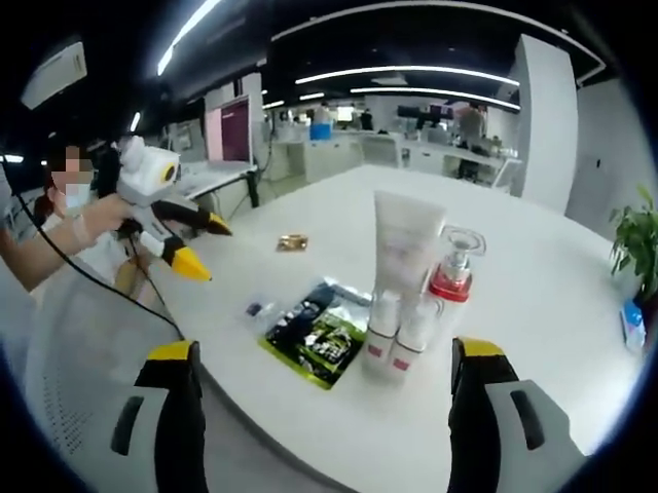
From the lens, the tall white tube located at <406, 247> is about 0.17 m away.
From the lens, the red-collared pump bottle located at <452, 277> is about 0.15 m away.
From the lens, the spot at <468, 86> is about 3.11 m away.
From the lens, the spot at <282, 166> is about 3.63 m away.
